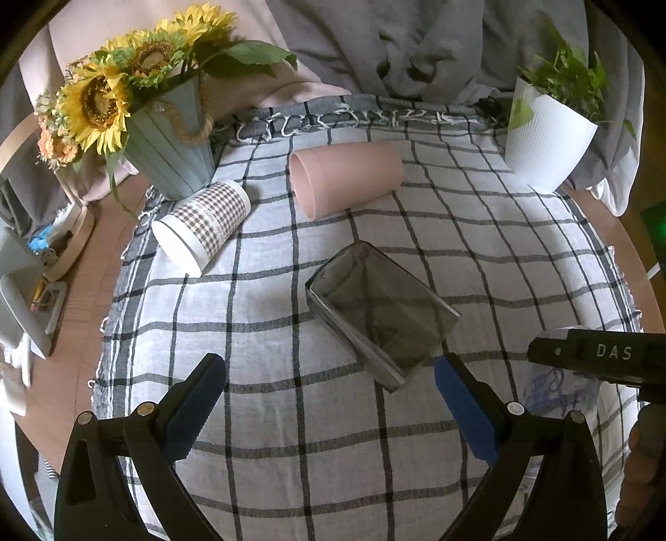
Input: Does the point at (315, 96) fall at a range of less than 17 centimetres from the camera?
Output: no
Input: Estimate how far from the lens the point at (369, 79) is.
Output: 32.6 centimetres
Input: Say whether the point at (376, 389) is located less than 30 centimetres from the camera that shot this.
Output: yes
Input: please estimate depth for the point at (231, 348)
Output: 20.2 centimetres
